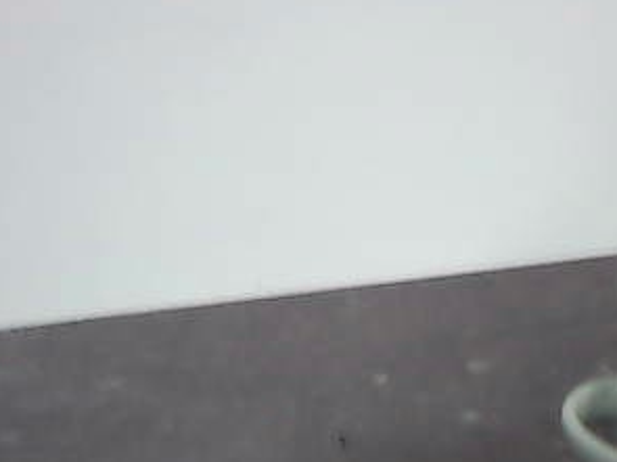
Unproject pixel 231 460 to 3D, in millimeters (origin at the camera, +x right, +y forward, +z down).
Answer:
(-45, 542, 133)

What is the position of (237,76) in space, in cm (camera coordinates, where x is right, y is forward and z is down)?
(-5.6, 78.1, -12.3)

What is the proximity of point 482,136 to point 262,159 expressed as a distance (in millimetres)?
185

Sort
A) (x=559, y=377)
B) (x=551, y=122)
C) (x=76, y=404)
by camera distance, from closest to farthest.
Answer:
1. (x=559, y=377)
2. (x=76, y=404)
3. (x=551, y=122)

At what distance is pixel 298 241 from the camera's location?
32.48 inches

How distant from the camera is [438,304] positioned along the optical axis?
29.62 inches

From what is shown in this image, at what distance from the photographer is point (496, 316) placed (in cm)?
70.8

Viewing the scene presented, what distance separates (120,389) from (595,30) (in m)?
0.47

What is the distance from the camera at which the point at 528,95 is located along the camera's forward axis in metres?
0.79

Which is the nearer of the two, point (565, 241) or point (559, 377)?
point (559, 377)

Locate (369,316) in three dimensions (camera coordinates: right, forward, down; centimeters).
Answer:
(4.8, 74.6, 6.8)

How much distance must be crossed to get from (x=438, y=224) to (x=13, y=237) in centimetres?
35.6

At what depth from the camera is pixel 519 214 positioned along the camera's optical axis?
0.83m

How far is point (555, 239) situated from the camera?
2.736 feet

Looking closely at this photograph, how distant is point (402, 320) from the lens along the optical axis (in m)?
0.72

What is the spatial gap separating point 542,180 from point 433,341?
0.22 meters

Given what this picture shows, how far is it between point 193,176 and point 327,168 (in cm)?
11.1

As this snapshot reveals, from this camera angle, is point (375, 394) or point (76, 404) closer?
point (375, 394)

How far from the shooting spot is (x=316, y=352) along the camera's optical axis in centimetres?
68.5

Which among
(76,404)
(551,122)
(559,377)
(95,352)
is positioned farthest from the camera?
(551,122)

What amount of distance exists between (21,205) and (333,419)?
1.184ft

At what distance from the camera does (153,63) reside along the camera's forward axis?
77.5 cm

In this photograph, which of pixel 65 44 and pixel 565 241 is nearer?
pixel 65 44
